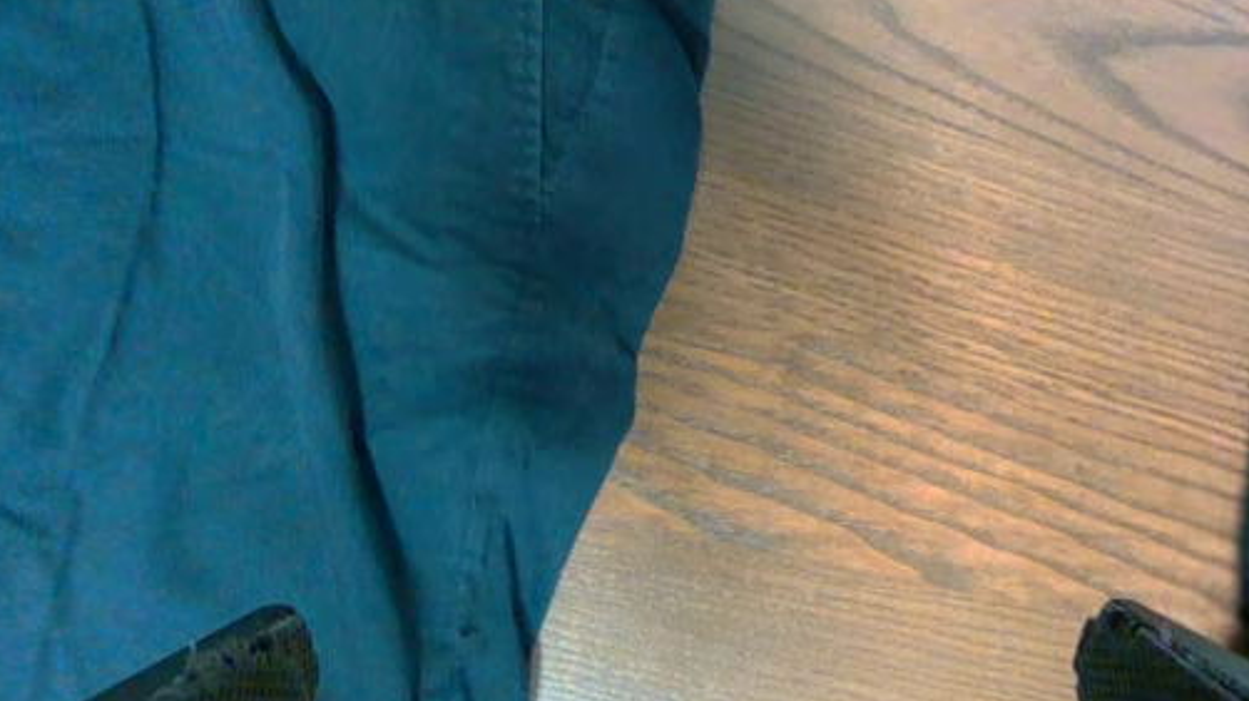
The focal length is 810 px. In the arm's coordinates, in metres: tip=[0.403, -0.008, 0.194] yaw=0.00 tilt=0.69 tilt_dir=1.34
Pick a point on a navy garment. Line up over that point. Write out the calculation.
Navy garment: at (299, 140)
Spot straight below the gripper: (590, 574)
Offset right in the picture: about -0.093 m
Offset up in the picture: about 0.124 m
Picture right, in the arm's axes = (cos(yaw), sin(yaw)) = (cos(0.00), sin(0.00)) = (1.000, 0.000)
Picture up, in the arm's axes = (-sin(yaw), cos(yaw)) = (0.000, 1.000)
Move = offset right * picture right + offset up * picture up = -0.093 * (1.000, 0.000) + 0.124 * (0.000, 1.000) = (-0.093, 0.124) m
Goal = tip + move = (0.403, -0.008) + (-0.093, 0.124) = (0.310, 0.116) m
Distance to move = sqrt((-0.093)^2 + 0.124^2) = 0.155 m
Lined up before moving (within 0.02 m)? 0.155 >= 0.02, so no
